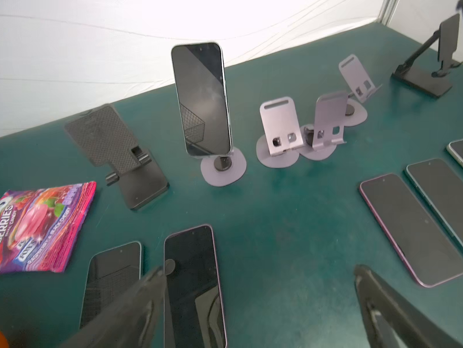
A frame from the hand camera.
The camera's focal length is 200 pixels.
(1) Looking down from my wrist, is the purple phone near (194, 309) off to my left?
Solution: yes
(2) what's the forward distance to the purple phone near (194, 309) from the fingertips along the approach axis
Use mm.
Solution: 83
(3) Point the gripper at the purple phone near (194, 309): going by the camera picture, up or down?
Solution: down
